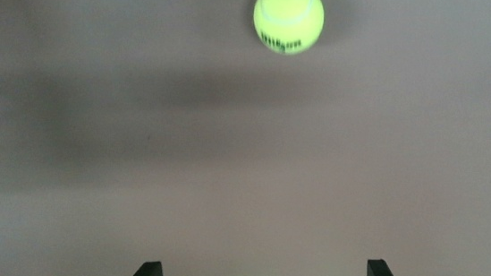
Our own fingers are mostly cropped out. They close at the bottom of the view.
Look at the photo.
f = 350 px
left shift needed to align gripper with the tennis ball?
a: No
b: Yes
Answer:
a
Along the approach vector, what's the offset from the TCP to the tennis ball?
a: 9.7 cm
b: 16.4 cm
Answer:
b
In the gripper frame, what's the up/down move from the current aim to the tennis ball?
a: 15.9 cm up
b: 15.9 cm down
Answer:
a
